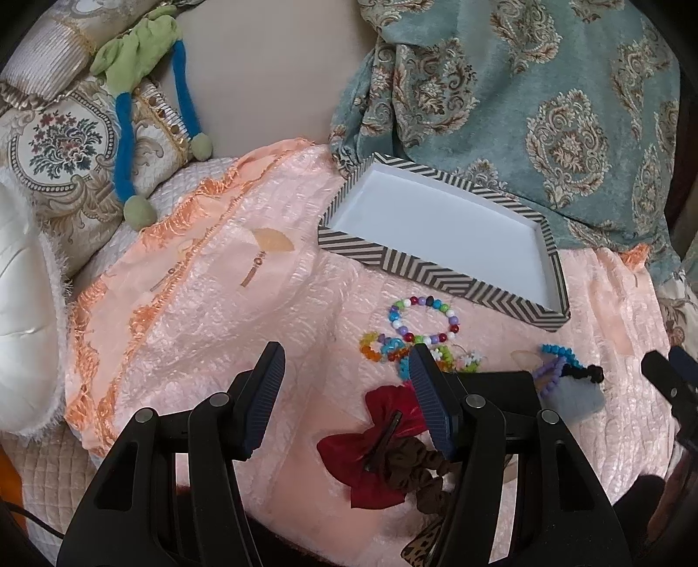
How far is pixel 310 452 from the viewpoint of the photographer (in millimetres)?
184

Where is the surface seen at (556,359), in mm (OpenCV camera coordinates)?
(235, 82, 223)

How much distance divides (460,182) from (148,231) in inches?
20.18

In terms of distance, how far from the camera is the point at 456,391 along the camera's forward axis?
0.081 m

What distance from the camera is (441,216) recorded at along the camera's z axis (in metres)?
0.379

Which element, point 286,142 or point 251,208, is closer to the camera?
point 251,208

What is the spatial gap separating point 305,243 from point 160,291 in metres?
0.203

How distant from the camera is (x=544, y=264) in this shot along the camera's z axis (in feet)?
1.108

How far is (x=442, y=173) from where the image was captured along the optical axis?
0.401m

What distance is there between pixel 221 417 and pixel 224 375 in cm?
15.0

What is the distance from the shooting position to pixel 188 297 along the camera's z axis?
279 millimetres

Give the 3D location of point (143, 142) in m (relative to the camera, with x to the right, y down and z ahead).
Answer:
(-0.443, -0.314, 0.401)

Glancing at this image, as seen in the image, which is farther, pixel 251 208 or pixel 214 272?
pixel 251 208

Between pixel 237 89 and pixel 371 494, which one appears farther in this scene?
pixel 237 89

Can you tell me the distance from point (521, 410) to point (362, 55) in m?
0.597

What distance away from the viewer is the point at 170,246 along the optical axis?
341 mm

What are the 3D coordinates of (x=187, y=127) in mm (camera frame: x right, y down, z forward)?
(-405, -406, 512)

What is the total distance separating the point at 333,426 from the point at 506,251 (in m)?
0.334

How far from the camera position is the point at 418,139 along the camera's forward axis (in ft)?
1.400

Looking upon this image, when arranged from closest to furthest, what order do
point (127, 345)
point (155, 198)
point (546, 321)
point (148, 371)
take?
point (148, 371)
point (127, 345)
point (546, 321)
point (155, 198)

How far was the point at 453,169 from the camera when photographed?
43.3 centimetres

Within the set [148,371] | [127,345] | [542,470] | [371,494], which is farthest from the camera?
[127,345]

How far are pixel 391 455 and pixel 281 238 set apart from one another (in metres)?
0.288
